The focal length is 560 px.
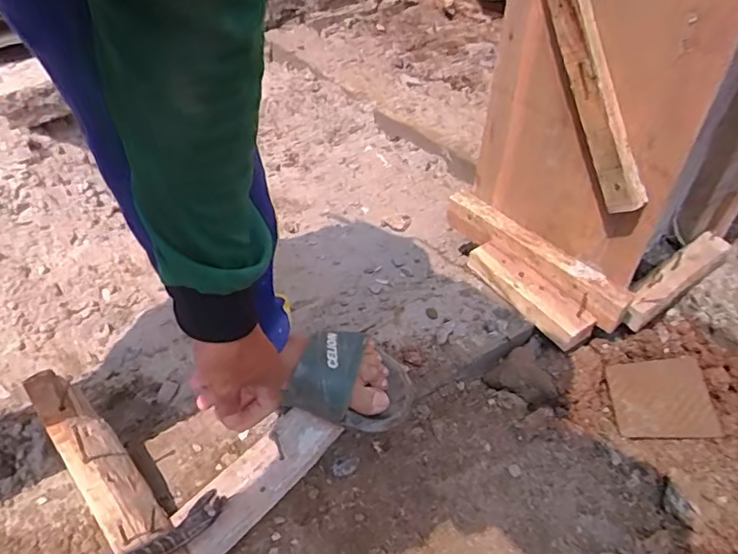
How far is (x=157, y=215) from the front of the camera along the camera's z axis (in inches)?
14.37

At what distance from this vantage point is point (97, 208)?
102.4cm

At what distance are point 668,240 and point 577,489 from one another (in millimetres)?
493

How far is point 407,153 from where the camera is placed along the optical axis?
1.289 m

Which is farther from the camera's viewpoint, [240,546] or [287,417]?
[287,417]

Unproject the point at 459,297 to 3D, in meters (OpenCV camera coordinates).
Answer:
(0.141, 0.031, 0.871)

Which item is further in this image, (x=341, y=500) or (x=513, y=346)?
(x=513, y=346)

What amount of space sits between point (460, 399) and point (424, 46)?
1.416 meters

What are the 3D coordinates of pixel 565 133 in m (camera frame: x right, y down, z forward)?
(0.258, -0.188, 0.732)

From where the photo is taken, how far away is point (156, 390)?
81.0 cm

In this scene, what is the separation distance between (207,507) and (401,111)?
107.0 centimetres

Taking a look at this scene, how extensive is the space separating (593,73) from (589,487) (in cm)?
48.5

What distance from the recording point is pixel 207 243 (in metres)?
0.365

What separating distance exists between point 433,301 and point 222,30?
24.94 inches

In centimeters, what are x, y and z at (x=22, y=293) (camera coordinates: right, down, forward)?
(-52.6, 2.5, 84.5)

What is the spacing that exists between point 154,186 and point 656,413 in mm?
693

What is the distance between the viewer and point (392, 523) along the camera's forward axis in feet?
2.008

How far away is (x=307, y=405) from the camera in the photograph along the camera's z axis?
0.656 metres

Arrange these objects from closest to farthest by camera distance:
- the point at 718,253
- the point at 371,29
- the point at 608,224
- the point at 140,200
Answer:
the point at 140,200
the point at 608,224
the point at 718,253
the point at 371,29

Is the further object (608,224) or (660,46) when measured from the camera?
(608,224)

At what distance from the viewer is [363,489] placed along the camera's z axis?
651 mm

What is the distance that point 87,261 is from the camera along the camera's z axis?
92.5cm

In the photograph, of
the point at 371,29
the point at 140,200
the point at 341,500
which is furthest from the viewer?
the point at 371,29
